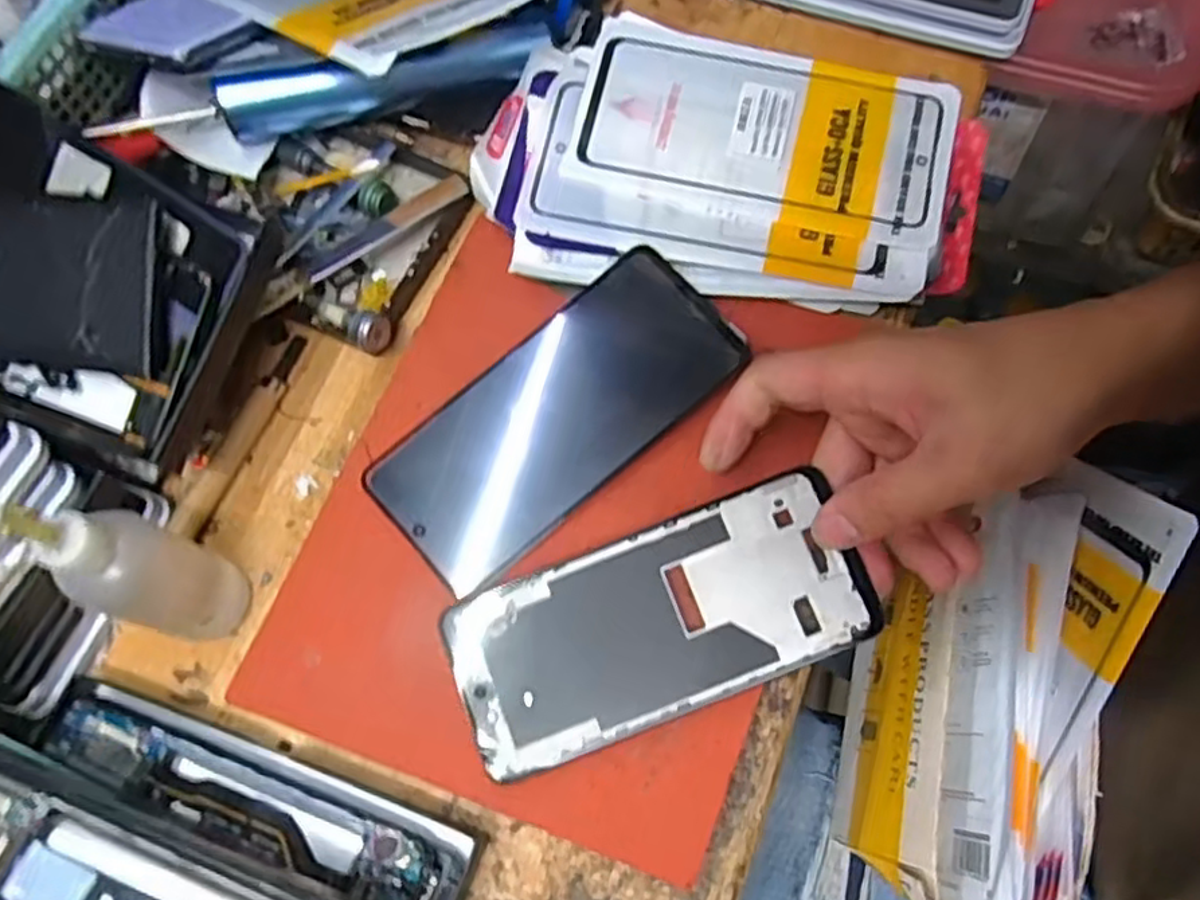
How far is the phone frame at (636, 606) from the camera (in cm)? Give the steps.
Endpoints: (463, 708), (854, 552)
Physical size ≈ 16.7 cm
Size in pixels = sqrt((854 - 463)^2 + (708 - 552)^2) = 421 px
Focal length ≈ 800 px
Distance = focal length * physical size / size in pixels = 800 * 16.7 / 421 = 31.7 cm
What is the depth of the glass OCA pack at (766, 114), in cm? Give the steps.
Endpoints: (587, 89), (950, 165)
Physical size ≈ 17.7 cm
Size in pixels = sqrt((950 - 587)^2 + (165 - 89)^2) = 371 px
Distance = focal length * physical size / size in pixels = 800 * 17.7 / 371 = 38.2 cm
